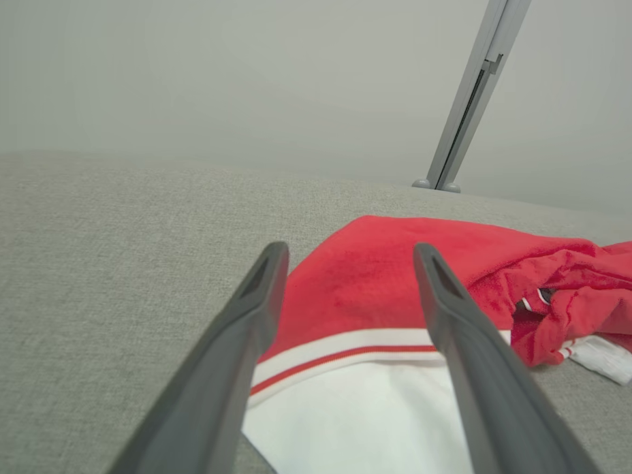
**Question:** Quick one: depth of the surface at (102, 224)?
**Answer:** 272 mm

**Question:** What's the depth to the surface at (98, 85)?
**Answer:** 624 mm

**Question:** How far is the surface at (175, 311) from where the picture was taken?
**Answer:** 210 mm

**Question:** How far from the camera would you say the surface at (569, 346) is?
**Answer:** 201 mm

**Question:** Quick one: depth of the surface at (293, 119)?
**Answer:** 640 mm

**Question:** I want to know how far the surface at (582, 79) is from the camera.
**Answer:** 551 mm

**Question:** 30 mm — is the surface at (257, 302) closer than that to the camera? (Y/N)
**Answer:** N

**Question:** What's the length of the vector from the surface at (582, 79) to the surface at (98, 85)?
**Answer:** 890 mm

